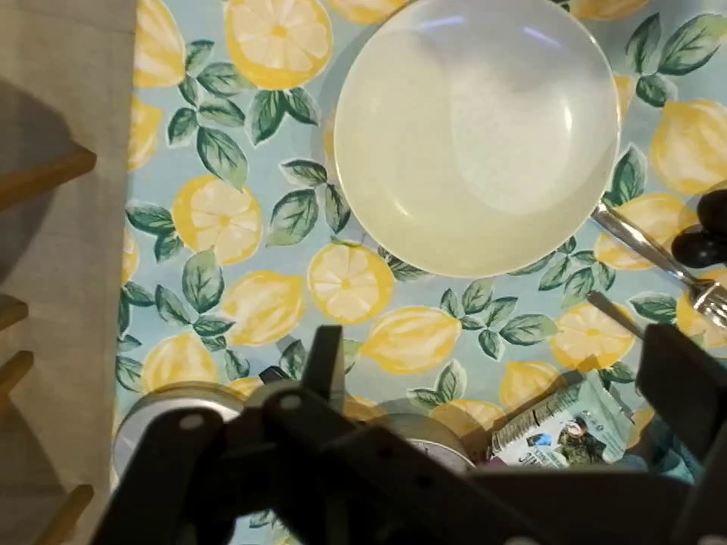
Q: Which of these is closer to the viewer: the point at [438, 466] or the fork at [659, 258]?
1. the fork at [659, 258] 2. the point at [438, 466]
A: 2
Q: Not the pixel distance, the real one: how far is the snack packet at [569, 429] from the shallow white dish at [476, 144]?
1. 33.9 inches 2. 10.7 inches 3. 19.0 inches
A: 2
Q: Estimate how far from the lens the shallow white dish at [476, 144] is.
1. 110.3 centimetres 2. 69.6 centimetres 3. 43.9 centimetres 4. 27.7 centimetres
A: 3
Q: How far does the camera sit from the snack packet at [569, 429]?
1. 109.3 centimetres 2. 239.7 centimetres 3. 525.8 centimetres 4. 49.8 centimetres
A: 4
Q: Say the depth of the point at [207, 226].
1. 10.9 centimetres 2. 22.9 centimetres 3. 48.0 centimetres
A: 3
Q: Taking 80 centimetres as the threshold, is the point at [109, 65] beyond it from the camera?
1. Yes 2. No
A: 1
